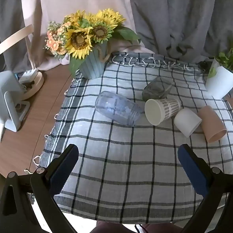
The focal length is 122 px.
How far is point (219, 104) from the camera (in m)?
0.416
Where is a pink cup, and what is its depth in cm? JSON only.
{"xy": [212, 123], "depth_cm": 29.0}
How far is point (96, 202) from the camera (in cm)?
21.4
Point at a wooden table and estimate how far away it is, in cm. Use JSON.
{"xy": [37, 114], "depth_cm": 35.6}
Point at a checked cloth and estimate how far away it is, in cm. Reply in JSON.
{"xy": [125, 163], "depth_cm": 27.8}
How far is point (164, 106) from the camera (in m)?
0.308
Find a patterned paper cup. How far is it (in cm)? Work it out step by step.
Location: (162, 111)
Endpoints: (162, 98), (163, 121)
Span in the image = sqrt((163 - 162)^2 + (121 - 98)^2) = 23 px
True span: about 6.1 cm
Distance = focal length * true span / span in the image = 122 * 6.1 / 23 = 32.4 cm
